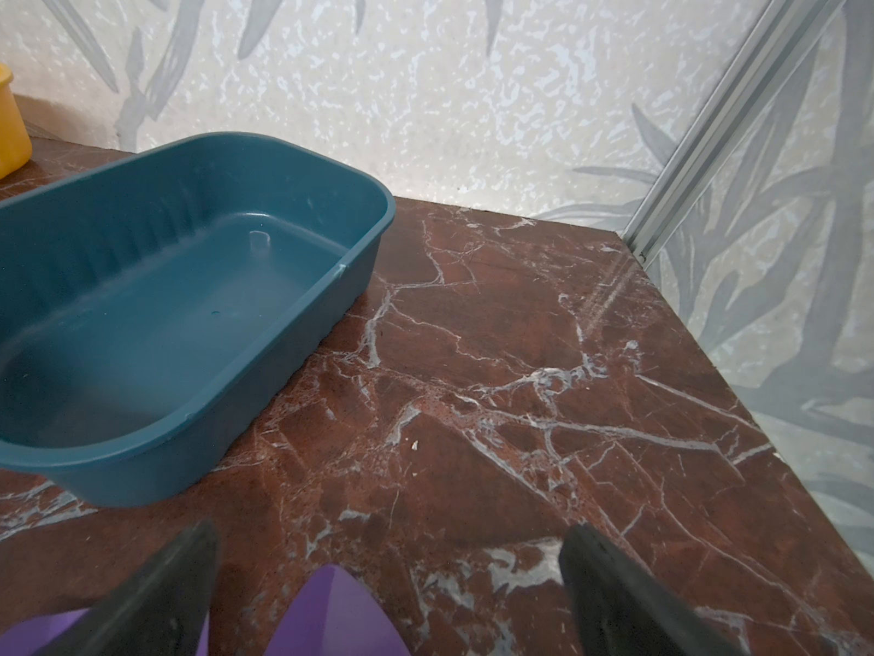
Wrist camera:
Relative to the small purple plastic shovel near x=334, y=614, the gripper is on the right.
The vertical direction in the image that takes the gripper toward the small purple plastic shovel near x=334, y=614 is down.
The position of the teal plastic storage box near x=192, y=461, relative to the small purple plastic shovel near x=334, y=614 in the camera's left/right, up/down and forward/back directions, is 60 mm left, 53 mm up and 8 mm forward.
